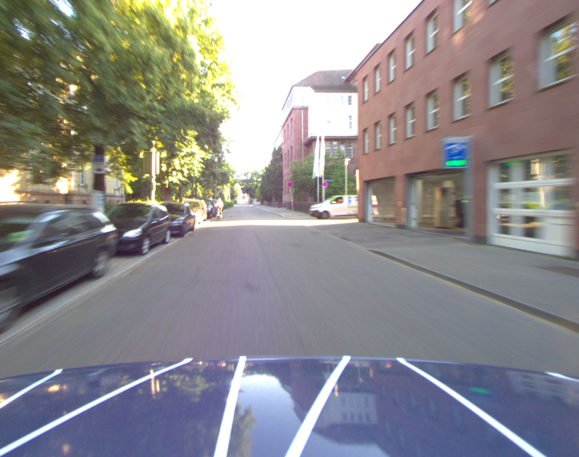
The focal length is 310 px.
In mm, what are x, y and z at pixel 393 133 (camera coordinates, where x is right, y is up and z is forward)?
(4876, 4728, 15623)

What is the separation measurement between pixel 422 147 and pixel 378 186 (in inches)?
258

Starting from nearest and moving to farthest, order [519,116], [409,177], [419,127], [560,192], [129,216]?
[560,192] → [519,116] → [129,216] → [419,127] → [409,177]

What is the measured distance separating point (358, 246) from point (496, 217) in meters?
4.03

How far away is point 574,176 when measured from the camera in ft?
25.3

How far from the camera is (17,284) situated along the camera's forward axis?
3333 mm

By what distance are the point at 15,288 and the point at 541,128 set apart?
1108 centimetres

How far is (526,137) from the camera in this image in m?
8.73

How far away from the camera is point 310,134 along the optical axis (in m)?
42.7

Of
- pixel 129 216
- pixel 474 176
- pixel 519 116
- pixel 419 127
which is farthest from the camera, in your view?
pixel 419 127

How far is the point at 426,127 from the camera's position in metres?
12.7

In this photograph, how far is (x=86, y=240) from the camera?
5.11m

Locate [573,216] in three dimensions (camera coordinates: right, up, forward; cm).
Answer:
(610, 32, 782)

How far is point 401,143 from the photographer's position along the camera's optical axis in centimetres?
1456

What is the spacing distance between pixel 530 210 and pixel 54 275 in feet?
41.6

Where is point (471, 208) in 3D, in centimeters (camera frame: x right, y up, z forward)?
(541, 68, 1036)

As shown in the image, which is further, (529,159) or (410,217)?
(410,217)

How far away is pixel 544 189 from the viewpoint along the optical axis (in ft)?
28.3

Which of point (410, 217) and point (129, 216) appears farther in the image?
point (410, 217)

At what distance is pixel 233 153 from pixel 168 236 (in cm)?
2042

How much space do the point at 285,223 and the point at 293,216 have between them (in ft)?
24.0

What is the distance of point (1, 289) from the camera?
308cm
